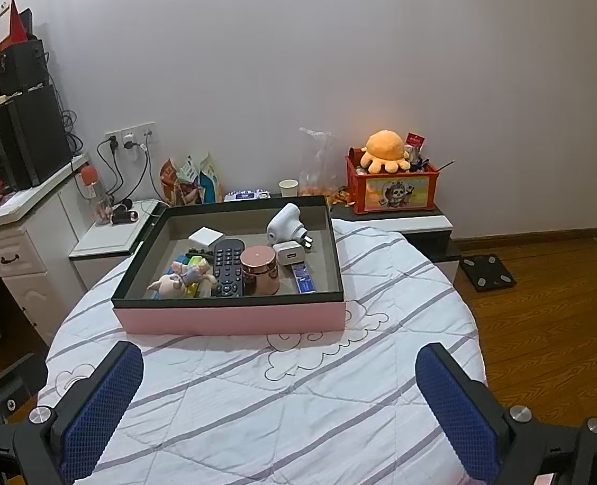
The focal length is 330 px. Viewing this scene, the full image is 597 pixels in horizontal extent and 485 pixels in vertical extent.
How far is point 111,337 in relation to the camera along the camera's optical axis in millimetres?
370

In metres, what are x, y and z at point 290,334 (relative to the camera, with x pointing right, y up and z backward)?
(-0.008, -0.108, -0.371)

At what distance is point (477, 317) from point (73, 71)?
2049mm

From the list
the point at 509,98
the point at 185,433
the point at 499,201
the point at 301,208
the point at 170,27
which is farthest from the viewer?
the point at 499,201

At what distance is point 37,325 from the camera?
3.495ft

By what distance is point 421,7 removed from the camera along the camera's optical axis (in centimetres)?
98.3

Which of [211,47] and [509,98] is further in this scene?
[509,98]

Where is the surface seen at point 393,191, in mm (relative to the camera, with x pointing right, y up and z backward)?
(354, 190, -1174)

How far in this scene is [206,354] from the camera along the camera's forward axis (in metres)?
0.351

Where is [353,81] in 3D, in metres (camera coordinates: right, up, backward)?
(0.223, 0.628, -1.156)

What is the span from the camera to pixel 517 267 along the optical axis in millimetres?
1491

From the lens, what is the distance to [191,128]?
122.6 centimetres

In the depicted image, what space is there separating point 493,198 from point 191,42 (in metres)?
1.564

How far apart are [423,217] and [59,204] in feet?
4.642

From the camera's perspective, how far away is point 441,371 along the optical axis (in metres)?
0.092

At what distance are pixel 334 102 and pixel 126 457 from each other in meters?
1.267

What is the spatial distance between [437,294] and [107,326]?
1.476 feet

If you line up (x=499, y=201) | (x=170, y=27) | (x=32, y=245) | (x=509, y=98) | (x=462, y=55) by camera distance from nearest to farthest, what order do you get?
(x=32, y=245) → (x=170, y=27) → (x=462, y=55) → (x=509, y=98) → (x=499, y=201)

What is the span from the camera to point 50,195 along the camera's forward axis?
97.5 cm

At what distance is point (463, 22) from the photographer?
1.005 m

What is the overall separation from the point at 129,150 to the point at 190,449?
130.8 centimetres

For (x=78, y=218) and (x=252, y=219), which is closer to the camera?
(x=252, y=219)

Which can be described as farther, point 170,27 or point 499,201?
point 499,201
